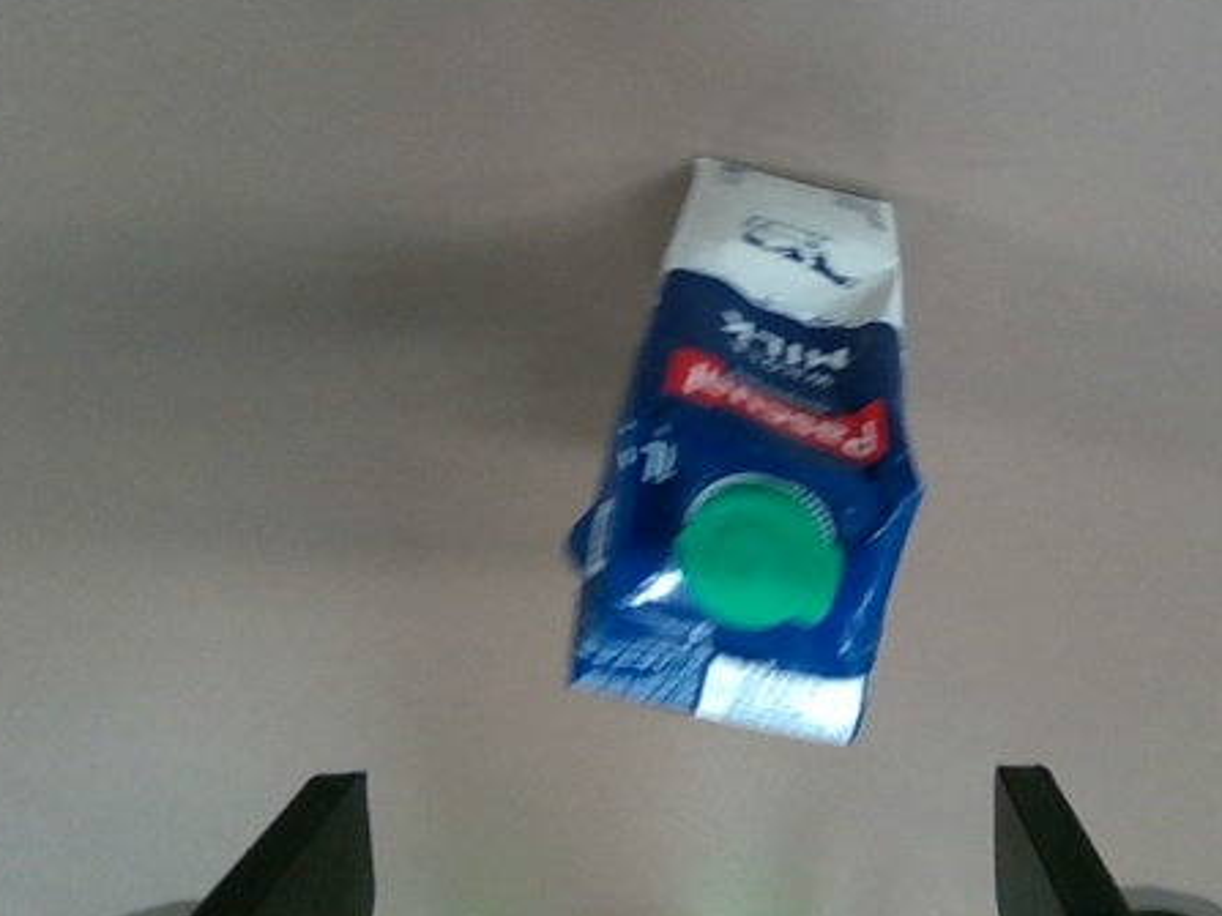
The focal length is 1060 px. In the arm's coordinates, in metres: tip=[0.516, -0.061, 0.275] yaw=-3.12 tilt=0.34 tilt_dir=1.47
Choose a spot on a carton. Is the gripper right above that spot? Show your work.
Carton: at (750, 466)
Spot straight below the gripper: (713, 527)
Offset right in the image ≈ 0.008 m
Offset up in the image ≈ 0.008 m
Image right, in the arm's axes = (cos(yaw), sin(yaw)) = (cos(-3.12), sin(-3.12)) = (-1.000, -0.022)
Image up, in the arm's axes = (-sin(yaw), cos(yaw)) = (0.022, -1.000)
Move = offset right × image right + offset up × image up = 0.008 × (-1.000, -0.022) + 0.008 × (0.022, -1.000) = (-0.008, -0.008) m
Goal = tip + move = (0.516, -0.061) + (-0.008, -0.008) = (0.508, -0.069) m
Length of the move = √((-0.008)² + (-0.008)²) = 0.011 m
Lined up (within 0.02 m)? 0.011 < 0.02, so yes
